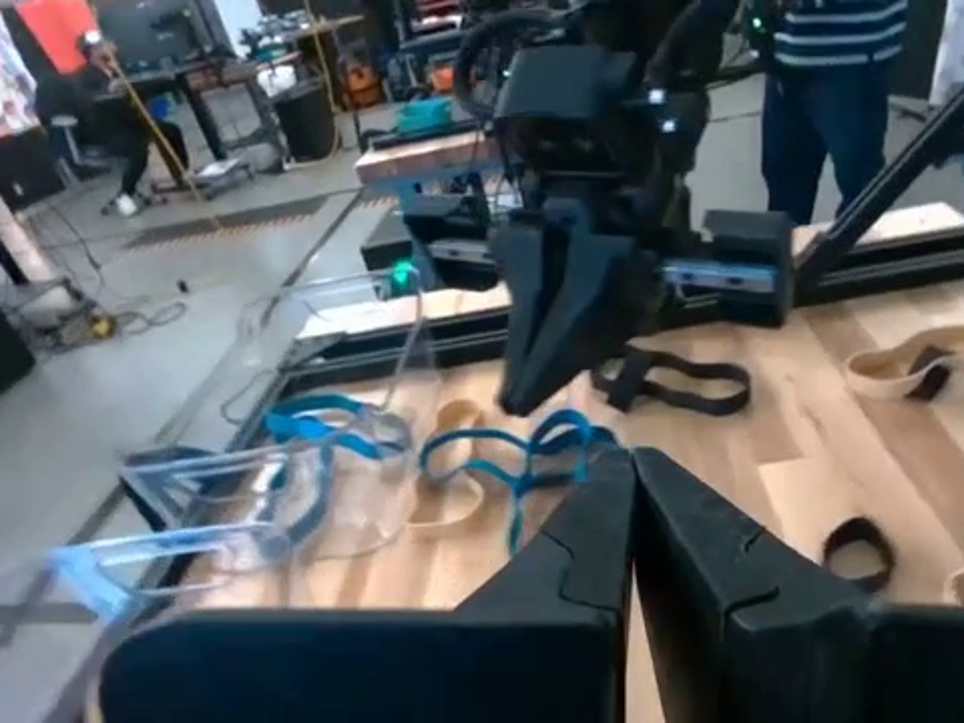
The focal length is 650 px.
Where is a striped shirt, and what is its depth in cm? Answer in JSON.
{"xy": [864, 37], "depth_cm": 133.8}
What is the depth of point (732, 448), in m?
0.467
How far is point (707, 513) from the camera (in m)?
0.079
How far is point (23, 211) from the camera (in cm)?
401.3
